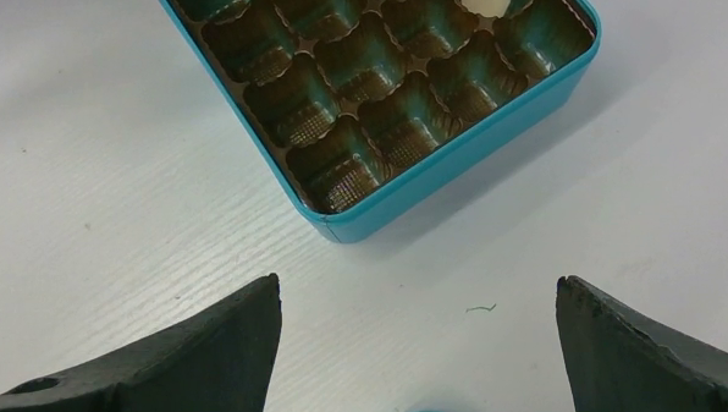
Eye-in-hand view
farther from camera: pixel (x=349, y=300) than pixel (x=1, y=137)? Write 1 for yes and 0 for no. 0
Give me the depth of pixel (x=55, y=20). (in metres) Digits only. 0.362
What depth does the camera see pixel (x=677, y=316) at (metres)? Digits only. 0.277
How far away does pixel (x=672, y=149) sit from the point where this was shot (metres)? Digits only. 0.302
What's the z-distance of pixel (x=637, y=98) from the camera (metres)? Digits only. 0.312
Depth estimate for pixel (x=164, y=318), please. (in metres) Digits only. 0.307
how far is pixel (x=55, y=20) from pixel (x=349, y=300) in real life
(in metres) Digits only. 0.261
